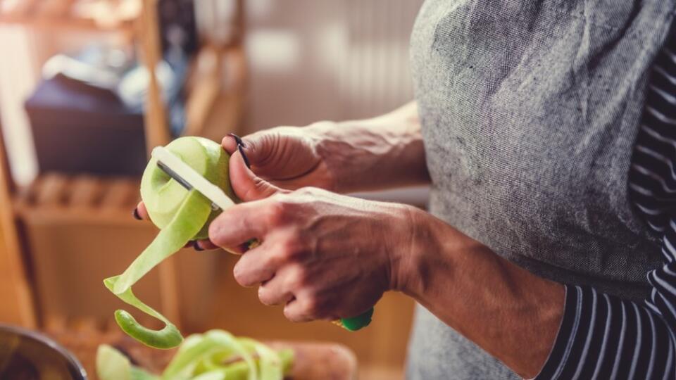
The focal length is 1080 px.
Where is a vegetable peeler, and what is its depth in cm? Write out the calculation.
Location: (225, 203)
Edges: (155, 148), (365, 326)
Size in pixels = sqrt((365 - 155)**2 + (326 - 148)**2) = 275 px
Physical size ~ 18.5 cm
Distance from the camera = focal length * physical size / size in pixels = 1080 * 18.5 / 275 = 72.7 cm
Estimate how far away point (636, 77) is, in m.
0.72
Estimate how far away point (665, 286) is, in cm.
74.2
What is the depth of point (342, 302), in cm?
71.9
